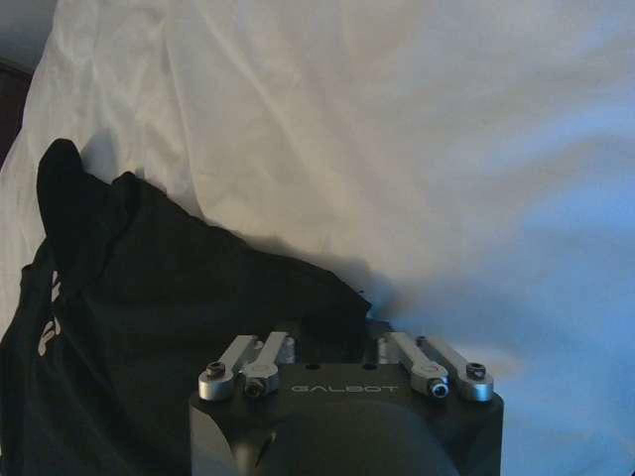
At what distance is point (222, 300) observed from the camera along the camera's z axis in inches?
11.80

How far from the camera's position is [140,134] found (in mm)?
479

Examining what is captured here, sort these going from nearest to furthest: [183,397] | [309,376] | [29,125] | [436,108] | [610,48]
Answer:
[309,376], [610,48], [436,108], [183,397], [29,125]

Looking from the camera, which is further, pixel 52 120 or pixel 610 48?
pixel 52 120

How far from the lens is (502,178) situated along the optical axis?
0.176 meters

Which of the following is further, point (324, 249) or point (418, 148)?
point (324, 249)

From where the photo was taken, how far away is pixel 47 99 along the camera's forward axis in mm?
978

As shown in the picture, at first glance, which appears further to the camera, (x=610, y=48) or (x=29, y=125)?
(x=29, y=125)

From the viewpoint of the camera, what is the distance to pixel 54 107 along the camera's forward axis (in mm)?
885

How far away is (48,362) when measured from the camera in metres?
0.508

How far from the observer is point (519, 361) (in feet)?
0.548

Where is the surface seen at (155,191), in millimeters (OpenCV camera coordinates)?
(-167, -52, 409)

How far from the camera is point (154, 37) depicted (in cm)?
50.6

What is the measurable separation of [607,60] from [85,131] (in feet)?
2.296

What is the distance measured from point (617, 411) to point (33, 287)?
29.21 inches

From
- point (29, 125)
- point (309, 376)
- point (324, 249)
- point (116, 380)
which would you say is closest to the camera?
point (309, 376)

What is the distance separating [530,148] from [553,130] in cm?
1.1

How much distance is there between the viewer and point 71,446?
16.99 inches

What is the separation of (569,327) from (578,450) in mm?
47

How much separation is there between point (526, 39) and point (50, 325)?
632 mm

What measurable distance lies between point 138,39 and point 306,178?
17.66 inches

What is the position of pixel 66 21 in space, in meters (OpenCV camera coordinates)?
(-0.575, -0.513, 0.897)

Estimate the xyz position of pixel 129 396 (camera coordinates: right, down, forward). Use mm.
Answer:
(-176, 149, 370)
